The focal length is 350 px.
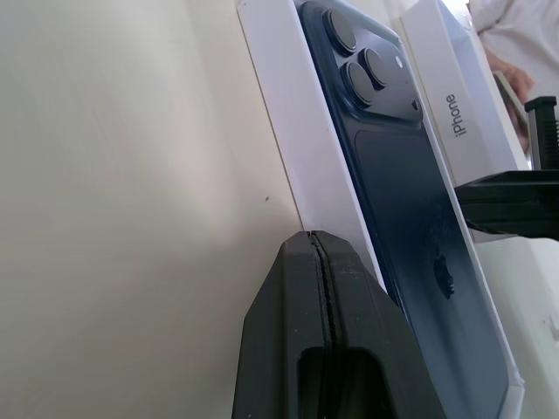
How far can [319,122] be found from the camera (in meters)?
0.102

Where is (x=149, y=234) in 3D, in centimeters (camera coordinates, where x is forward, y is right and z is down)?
(7.7, -2.9, 0.5)

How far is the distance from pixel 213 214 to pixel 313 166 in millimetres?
34

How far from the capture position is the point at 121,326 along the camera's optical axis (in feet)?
0.227

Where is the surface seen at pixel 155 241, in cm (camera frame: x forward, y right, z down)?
(7.8, -2.8, 0.7)

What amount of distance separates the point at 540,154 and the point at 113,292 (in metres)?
0.207

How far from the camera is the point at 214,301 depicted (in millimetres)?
83

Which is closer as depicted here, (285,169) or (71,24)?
(71,24)

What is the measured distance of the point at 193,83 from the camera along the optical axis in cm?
9.8

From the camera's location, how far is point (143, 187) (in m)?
0.079

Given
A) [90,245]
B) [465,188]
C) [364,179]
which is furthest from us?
[465,188]

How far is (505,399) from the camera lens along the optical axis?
0.411 ft

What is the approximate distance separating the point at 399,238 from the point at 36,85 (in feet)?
0.324

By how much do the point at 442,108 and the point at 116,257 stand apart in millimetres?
251

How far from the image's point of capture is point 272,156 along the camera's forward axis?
11.1 centimetres

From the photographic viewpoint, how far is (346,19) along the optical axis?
122 millimetres

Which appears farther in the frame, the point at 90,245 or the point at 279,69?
the point at 279,69
